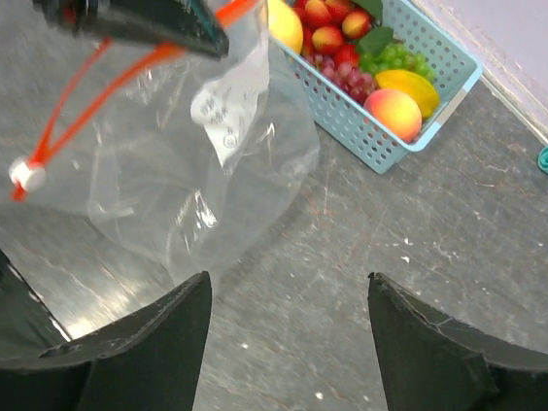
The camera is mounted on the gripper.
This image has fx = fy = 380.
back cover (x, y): Not in the image
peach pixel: (x=391, y=114)
